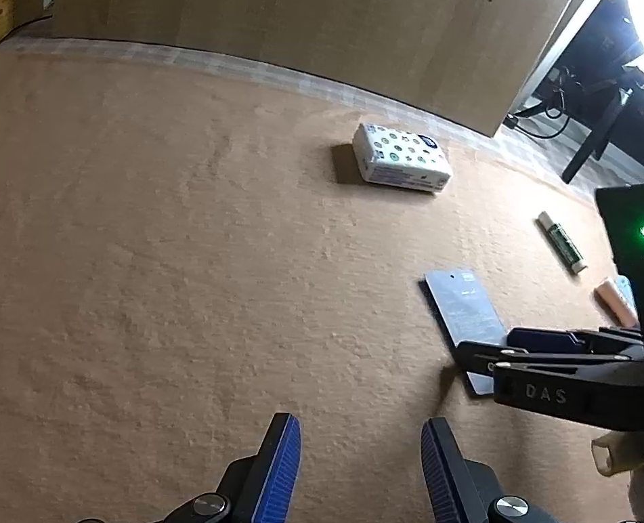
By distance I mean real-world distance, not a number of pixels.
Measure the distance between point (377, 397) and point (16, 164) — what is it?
30.7 centimetres

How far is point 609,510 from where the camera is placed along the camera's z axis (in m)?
0.206

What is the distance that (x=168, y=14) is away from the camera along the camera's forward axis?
37.0cm

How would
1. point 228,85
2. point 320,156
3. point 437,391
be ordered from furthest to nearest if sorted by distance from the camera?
point 228,85 → point 320,156 → point 437,391

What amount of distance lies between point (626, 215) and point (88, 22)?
518 millimetres

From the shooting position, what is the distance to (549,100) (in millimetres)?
482

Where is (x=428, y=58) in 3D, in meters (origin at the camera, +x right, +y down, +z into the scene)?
(0.107, -0.220, 0.399)

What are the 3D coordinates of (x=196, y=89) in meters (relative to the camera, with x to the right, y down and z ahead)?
(-0.116, -0.160, 0.350)

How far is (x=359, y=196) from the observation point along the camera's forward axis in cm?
31.6

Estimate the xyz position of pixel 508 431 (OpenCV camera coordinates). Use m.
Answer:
(0.117, 0.105, 0.228)

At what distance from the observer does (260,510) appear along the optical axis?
7.4cm

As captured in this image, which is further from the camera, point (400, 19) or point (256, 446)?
point (400, 19)

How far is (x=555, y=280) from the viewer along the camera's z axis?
33.1cm

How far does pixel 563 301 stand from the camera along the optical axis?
31.7 cm

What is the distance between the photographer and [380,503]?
0.606 ft

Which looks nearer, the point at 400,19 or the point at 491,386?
the point at 491,386

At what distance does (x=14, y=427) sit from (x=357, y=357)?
196 mm

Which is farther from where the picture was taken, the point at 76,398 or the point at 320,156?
the point at 320,156

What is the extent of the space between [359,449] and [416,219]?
185 millimetres

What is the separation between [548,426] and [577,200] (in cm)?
31.7

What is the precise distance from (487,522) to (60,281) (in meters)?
0.239

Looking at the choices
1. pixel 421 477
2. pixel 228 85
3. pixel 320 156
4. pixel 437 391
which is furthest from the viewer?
pixel 228 85

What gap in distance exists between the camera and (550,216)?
0.365m
